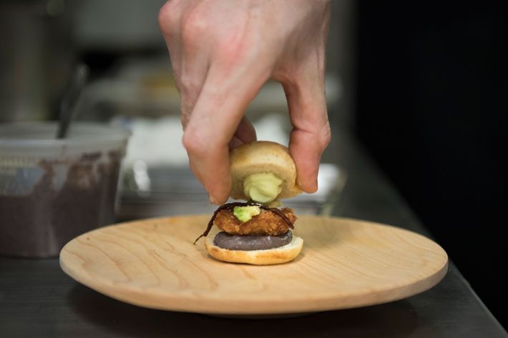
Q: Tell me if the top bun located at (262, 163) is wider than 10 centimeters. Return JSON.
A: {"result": false}
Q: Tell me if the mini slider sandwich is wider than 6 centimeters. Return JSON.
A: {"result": false}
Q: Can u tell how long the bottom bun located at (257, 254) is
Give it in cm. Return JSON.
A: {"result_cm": 5.5}
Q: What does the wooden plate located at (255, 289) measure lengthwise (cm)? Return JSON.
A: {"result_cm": 22.6}
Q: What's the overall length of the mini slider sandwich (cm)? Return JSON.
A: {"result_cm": 7.7}
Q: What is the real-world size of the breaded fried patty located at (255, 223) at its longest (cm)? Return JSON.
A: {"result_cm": 5.0}
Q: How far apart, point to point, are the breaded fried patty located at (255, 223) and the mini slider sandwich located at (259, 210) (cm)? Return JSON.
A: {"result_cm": 0.9}
